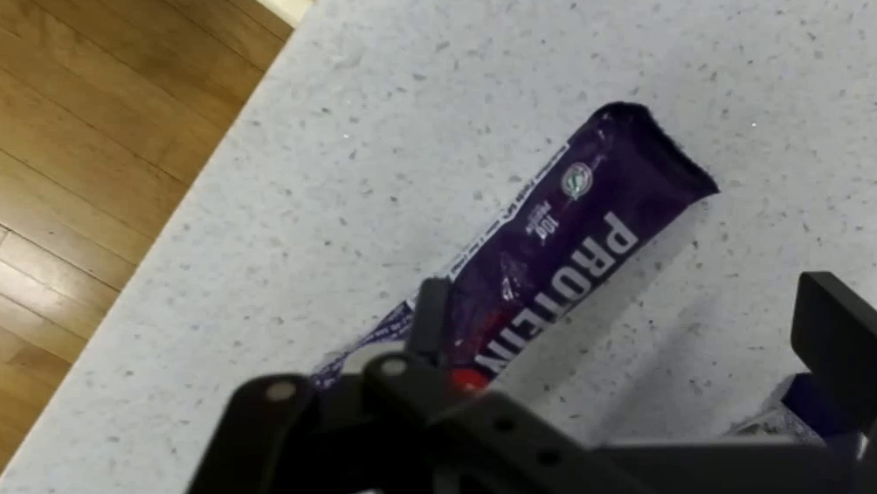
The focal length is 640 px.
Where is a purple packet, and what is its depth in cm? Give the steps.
Pixel: (617, 184)
Edge pixels: (515, 198), (592, 290)
Size in the image = sqrt((592 - 515)**2 + (290 - 198)**2) = 120 px
Real size ~ 3.4 cm
Depth = focal length * real size / size in the image = 640 * 3.4 / 120 = 18.1 cm
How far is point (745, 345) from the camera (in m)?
0.22
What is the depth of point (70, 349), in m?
1.13
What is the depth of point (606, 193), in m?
0.17
